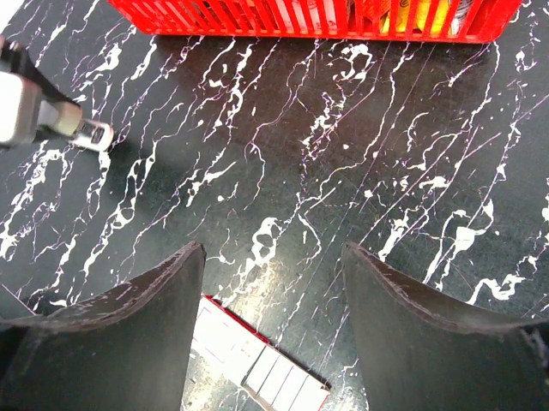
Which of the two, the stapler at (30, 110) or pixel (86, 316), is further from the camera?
the stapler at (30, 110)

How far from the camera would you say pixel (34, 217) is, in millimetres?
382 mm

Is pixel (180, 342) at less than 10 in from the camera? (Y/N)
Y

